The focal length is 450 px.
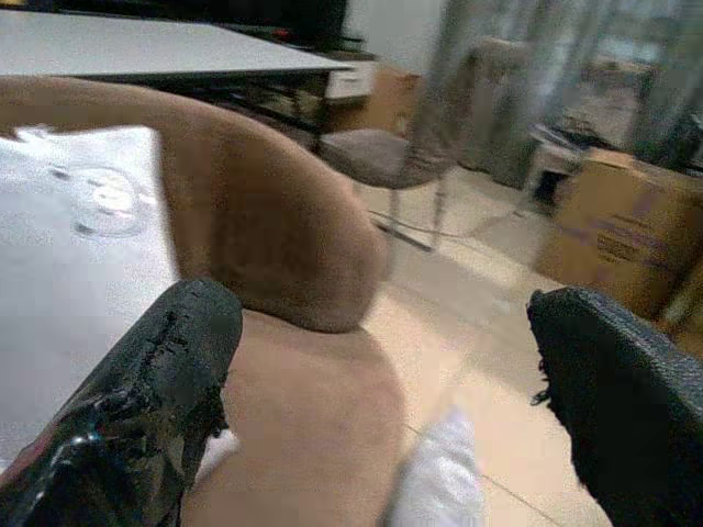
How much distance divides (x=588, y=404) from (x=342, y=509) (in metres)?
0.54

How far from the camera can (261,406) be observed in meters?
0.62

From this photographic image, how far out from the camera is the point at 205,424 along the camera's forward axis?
3.11 inches

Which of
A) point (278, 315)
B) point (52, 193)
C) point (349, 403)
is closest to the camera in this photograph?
point (52, 193)

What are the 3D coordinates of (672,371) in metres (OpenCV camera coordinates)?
(0.048, 0.016, 0.066)

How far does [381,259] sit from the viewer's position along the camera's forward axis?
81.4cm

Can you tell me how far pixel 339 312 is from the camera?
2.616ft

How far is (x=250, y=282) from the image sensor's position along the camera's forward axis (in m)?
0.81

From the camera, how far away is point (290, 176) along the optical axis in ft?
2.57

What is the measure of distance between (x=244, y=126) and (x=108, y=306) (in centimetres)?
48.7

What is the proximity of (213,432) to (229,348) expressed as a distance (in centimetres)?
1.7

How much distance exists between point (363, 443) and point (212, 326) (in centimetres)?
59.4

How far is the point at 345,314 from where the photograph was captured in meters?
0.81

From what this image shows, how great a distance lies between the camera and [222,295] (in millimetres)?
94

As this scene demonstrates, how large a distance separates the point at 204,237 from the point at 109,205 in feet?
1.09

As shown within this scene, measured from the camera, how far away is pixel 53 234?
1.354 ft

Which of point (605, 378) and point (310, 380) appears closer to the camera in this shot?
point (605, 378)

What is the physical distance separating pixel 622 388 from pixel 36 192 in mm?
487

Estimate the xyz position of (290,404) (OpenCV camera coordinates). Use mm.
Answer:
(-83, 203, 635)

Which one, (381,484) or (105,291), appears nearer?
(105,291)

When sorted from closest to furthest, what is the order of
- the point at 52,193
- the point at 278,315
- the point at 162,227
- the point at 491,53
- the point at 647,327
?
the point at 647,327 < the point at 52,193 < the point at 162,227 < the point at 278,315 < the point at 491,53

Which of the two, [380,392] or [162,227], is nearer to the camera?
[162,227]

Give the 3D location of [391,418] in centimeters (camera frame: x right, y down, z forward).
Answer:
(6.5, 24.3, 69.1)
